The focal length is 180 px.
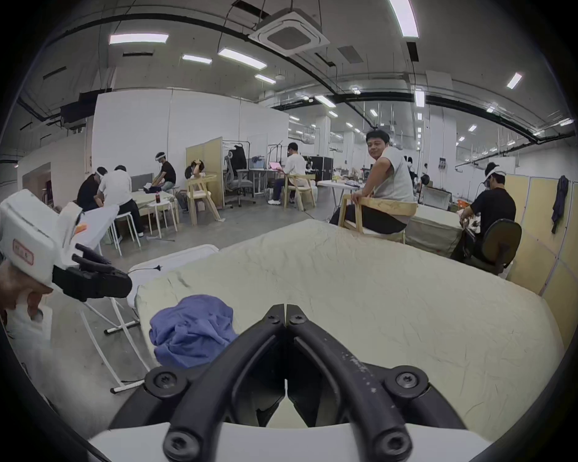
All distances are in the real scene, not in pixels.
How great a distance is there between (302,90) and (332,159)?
3.378 metres

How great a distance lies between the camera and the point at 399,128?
18.007ft

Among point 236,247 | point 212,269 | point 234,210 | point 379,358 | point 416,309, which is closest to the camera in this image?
point 379,358

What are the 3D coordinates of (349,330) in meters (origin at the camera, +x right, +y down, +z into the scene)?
(0.158, 0.259, 0.389)

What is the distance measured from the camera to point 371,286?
0.555 m

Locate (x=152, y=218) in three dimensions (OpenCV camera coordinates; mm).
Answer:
(-2130, -194, 2190)

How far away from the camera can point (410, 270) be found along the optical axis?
2.088 feet

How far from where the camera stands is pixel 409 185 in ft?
3.215

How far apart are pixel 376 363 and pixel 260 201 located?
389.4 centimetres

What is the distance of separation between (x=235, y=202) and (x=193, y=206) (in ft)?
4.543

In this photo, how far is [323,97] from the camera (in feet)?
15.794

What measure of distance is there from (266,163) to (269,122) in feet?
6.120

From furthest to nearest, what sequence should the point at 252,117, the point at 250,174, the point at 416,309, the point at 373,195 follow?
the point at 252,117
the point at 250,174
the point at 373,195
the point at 416,309

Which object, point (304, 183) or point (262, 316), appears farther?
point (304, 183)

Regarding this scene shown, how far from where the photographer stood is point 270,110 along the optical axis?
531.1 centimetres

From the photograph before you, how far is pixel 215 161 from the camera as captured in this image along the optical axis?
2961 mm

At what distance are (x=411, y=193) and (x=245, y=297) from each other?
3.885 ft

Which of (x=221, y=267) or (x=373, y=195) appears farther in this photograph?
(x=373, y=195)

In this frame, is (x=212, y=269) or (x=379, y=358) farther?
(x=212, y=269)

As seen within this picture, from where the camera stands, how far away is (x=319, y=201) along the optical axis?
164.91 inches

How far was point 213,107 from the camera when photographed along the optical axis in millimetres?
3790

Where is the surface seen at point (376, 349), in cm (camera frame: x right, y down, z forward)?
(21.2, 28.7, 32.5)

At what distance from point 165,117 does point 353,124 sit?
7.608 metres
